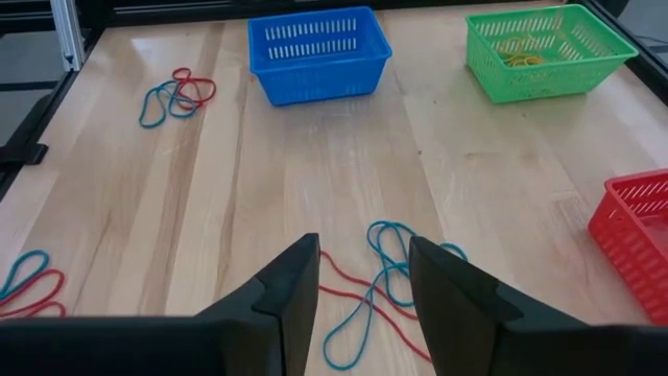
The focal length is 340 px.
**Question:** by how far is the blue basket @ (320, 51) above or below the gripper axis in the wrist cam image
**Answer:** up 6.9 centimeters

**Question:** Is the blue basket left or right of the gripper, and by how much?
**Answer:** left 3.1 centimeters

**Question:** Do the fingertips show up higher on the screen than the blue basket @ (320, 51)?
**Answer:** no

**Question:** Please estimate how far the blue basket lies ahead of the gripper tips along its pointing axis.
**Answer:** 39.3 centimeters

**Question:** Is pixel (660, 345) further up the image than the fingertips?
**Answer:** no

